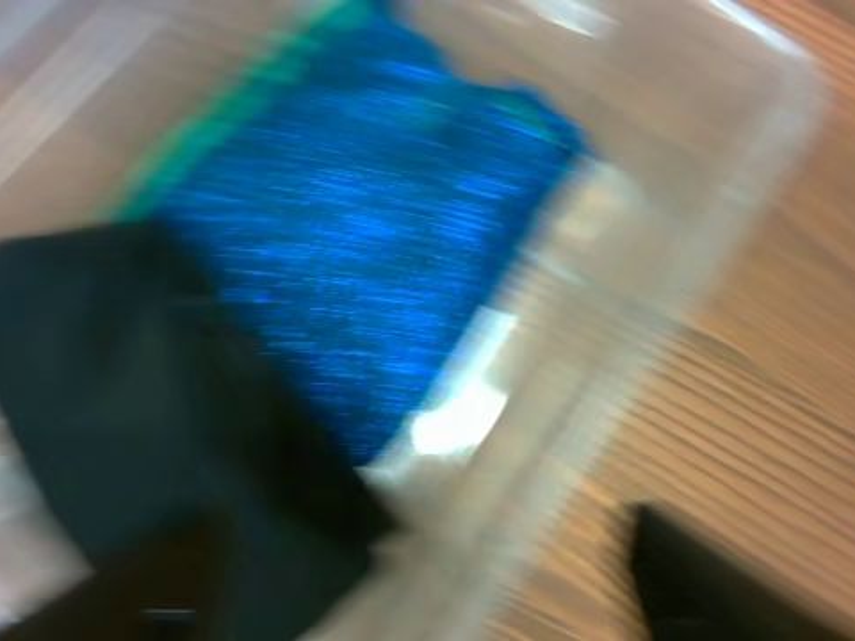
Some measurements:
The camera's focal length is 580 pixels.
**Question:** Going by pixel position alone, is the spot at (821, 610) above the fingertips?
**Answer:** No.

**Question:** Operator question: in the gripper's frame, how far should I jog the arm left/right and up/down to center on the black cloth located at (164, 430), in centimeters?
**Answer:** Left by 11.4 centimeters, down by 8.0 centimeters.

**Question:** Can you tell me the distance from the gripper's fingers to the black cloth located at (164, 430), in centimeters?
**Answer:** 19.7 centimeters.

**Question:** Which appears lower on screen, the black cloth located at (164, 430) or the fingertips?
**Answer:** The fingertips.

